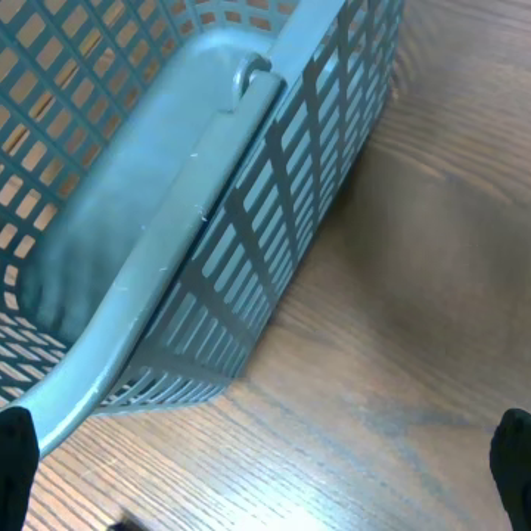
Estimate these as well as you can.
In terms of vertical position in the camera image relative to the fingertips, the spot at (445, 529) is further down.
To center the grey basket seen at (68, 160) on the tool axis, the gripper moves 178 mm to the left and 34 mm down.
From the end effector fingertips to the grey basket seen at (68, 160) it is 411 mm.
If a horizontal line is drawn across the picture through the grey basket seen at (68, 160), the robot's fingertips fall below it.
